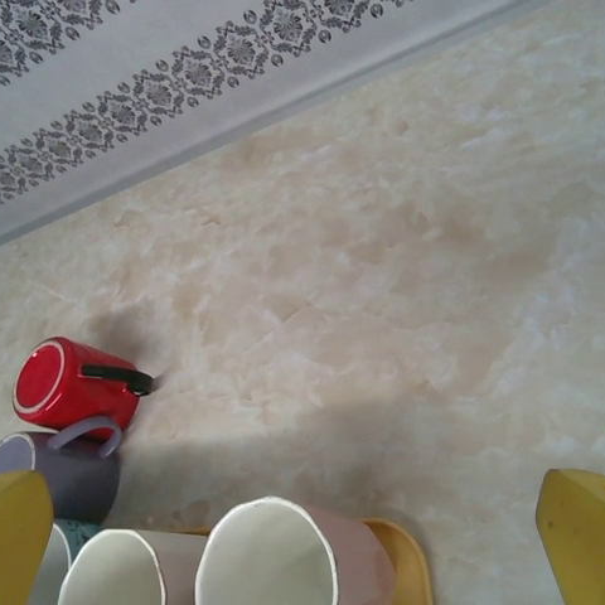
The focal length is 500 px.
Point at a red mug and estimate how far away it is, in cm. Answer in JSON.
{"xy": [71, 381], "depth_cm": 43.8}
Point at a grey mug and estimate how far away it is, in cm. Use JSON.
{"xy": [80, 466], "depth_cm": 43.4}
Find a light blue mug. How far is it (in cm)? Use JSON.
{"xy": [68, 535], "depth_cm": 33.2}
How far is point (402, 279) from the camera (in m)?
0.409
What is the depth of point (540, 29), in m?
0.447
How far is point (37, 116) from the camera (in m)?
0.627
